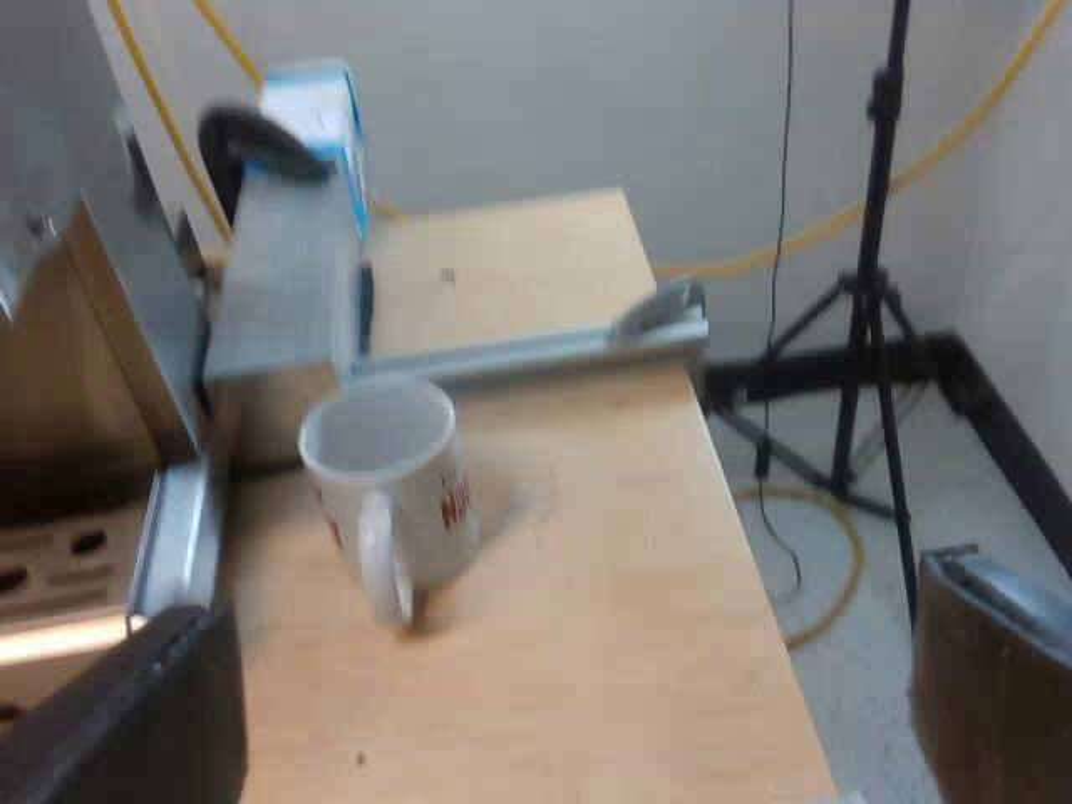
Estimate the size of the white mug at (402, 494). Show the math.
Physical span ~ 11.6 cm
Opposite edges: (358, 384), (438, 582)
Span in the image = sqrt((438 - 358)**2 + (582 - 384)**2) = 214 px
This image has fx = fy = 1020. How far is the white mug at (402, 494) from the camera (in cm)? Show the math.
Depth = focal length * physical span / span in the image = 1020 * 11.6 / 214 = 55.3 cm
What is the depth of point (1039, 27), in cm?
127.6
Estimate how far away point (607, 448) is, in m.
0.635
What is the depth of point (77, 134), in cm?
49.5
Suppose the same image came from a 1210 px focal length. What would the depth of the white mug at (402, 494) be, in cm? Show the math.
Depth = focal length * physical span / span in the image = 1210 * 11.6 / 214 = 65.6 cm
